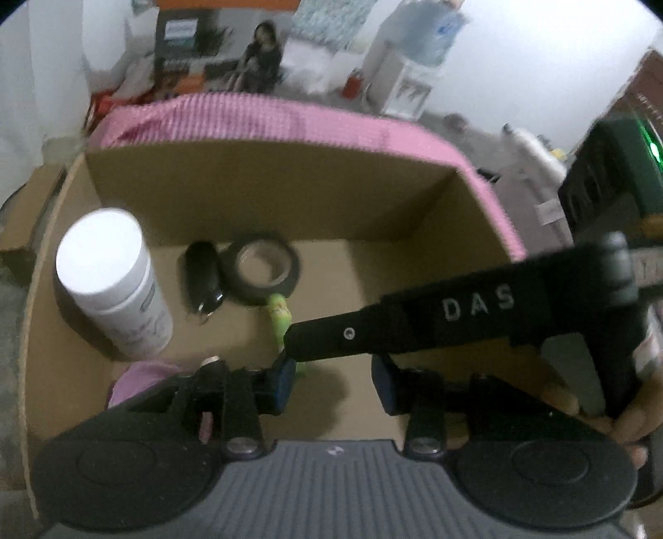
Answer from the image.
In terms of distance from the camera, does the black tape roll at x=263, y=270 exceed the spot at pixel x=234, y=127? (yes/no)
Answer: no
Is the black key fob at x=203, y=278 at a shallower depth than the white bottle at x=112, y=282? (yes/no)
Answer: no
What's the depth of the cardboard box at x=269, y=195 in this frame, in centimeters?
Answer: 23.6 centimeters, roughly.
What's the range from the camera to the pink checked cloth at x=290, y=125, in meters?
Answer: Approximately 0.375 meters.
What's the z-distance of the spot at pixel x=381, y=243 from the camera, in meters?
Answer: 0.329 meters.
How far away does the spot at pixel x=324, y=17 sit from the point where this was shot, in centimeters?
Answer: Estimated at 115.6 centimeters.
